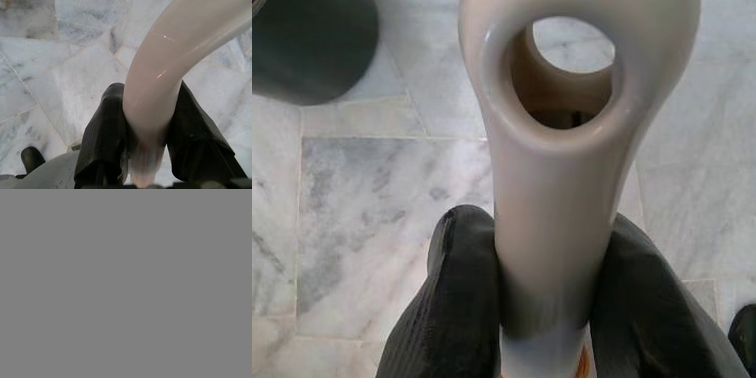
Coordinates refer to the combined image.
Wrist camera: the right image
How far off is the point at (560,350) from whoever took this picture? Give it in inches. A rough figure will do.
Approx. 4 in
Range to the point at (515,241)? Give it in inches. A rough figure will do.
Approx. 3 in
Can you measure the point at (731,81) to the point at (311,324)? Give it in inches. A rough figure will do.
Approx. 30 in
Camera-to-point at (731,81) range? Give it in inches. A rough figure will do.
Approx. 26 in
Give the 3D distance separating the point at (439,10) and the point at (515,241). Give it in inches. A rough figure will do.
Approx. 28 in
what is distance of the point at (439,10) to the camera
Give it in inches. A rough figure will do.
Approx. 28 in
How far off is the point at (735,197) from whoever took this picture? Give it in inches. A rough figure will do.
Approx. 25 in
